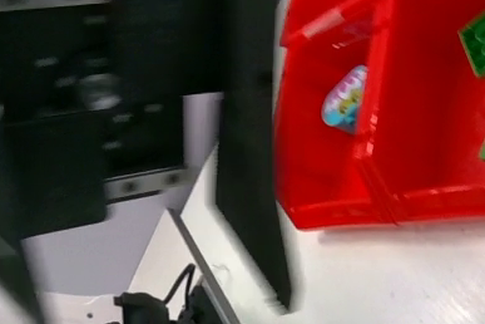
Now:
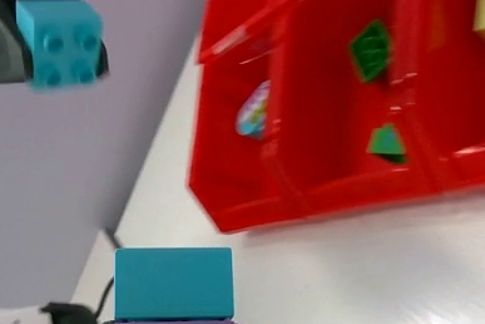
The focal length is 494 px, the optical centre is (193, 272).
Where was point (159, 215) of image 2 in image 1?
hidden
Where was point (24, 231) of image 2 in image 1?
hidden
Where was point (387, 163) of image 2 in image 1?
out of view
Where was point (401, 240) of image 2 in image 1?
out of view
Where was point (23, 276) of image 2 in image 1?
[88, 254]
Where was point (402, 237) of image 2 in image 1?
out of view
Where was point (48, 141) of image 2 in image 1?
hidden
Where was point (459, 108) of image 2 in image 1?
out of view
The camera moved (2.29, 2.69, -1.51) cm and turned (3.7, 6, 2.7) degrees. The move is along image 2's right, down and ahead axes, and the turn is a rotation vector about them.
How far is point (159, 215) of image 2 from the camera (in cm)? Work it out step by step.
Match in image 1: hidden, so can't triangulate
Estimated depth ~ 70.5 cm
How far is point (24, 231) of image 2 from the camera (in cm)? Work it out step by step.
Match in image 1: hidden, so can't triangulate
Estimated depth ~ 80.2 cm
